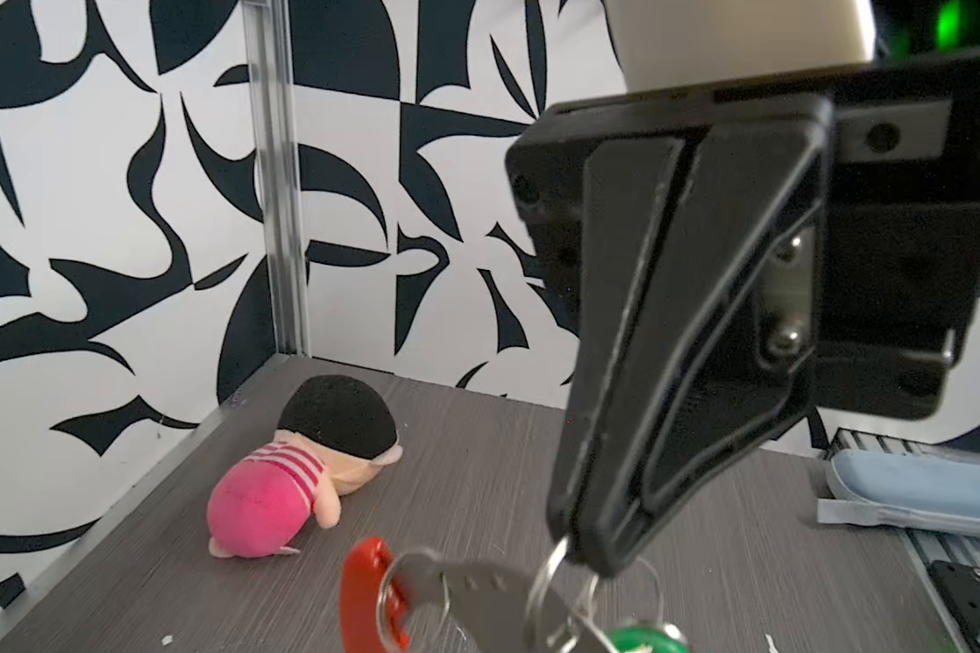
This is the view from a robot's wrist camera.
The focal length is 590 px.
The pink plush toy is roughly 0.085 m across.
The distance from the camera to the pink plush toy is 0.520 m.
